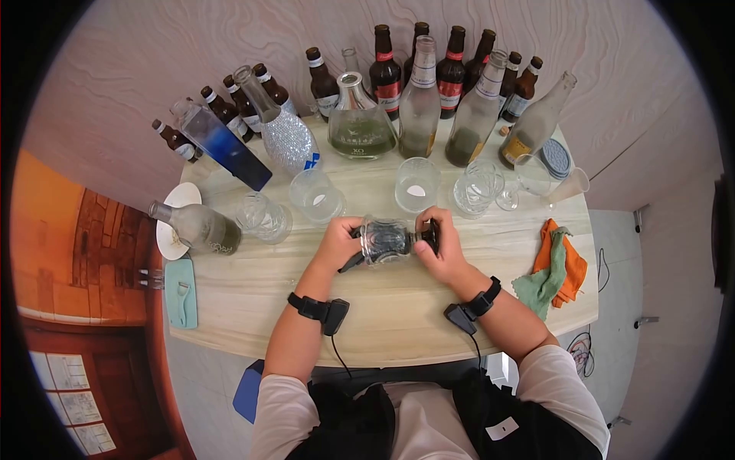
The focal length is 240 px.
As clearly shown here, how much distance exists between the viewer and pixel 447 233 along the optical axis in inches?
13.93

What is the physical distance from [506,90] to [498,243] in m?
0.35

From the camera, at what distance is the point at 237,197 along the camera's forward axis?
1.716ft

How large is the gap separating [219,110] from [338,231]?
0.43 meters

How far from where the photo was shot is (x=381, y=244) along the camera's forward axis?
14.47 inches

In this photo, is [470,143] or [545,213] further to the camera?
[545,213]

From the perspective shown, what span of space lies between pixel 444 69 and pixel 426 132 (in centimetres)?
15.5

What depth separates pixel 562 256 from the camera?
14.94 inches

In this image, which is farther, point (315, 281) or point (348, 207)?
point (348, 207)

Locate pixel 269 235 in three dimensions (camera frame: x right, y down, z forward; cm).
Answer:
(-20.6, 0.4, 45.1)

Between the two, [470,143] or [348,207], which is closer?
[470,143]

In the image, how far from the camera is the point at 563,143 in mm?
488

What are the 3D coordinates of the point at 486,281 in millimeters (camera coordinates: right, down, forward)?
(207, 84, 383)

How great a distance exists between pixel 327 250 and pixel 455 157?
1.073 feet

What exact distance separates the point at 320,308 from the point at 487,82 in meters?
0.46

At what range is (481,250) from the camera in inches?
17.47

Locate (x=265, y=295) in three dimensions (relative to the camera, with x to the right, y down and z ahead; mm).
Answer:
(-220, 128, 448)

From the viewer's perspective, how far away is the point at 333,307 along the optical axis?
1.333ft

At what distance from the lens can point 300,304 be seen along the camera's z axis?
391 mm

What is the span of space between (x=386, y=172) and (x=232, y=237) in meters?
0.38

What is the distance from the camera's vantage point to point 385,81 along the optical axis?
1.347ft
